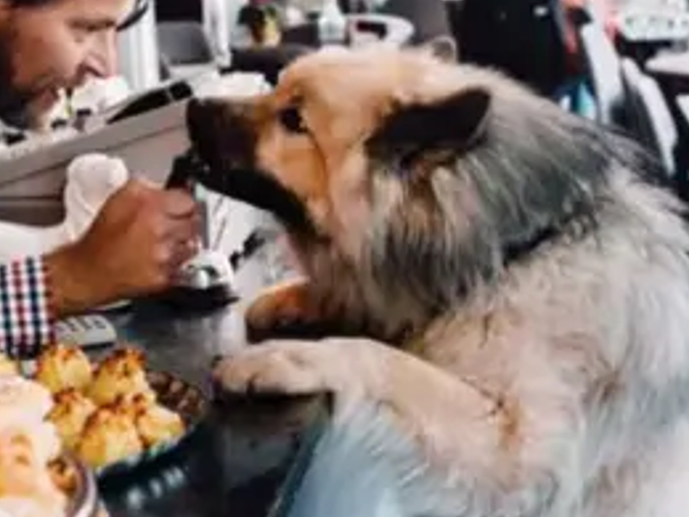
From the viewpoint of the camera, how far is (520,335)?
1613mm

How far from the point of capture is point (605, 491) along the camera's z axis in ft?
5.49

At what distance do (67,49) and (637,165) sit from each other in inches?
23.7

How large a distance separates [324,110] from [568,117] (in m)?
0.24

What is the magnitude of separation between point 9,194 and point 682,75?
17.4ft

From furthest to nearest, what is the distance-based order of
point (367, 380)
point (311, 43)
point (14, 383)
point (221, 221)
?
point (311, 43) > point (221, 221) > point (367, 380) > point (14, 383)

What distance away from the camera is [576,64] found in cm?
759

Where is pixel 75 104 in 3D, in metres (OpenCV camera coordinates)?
(-0.65, -0.37, 4.15)

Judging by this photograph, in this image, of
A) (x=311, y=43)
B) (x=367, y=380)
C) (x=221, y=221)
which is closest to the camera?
(x=367, y=380)

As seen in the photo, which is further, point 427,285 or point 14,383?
point 427,285

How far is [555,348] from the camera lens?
1605mm

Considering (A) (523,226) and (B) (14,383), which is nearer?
(B) (14,383)

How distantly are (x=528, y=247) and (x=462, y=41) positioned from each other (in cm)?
623

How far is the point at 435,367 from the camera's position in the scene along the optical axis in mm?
1616

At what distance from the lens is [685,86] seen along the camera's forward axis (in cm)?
755

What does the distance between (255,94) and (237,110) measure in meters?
0.07

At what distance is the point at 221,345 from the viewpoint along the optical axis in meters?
1.81

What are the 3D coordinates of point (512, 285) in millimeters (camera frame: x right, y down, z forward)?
(155, 24, 1637)

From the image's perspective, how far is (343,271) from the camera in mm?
1741

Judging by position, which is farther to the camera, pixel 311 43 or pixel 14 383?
pixel 311 43

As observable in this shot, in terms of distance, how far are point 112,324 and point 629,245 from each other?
566 mm

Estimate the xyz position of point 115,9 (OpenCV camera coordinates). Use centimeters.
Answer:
(-23, -25, 170)

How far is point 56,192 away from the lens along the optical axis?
248 cm
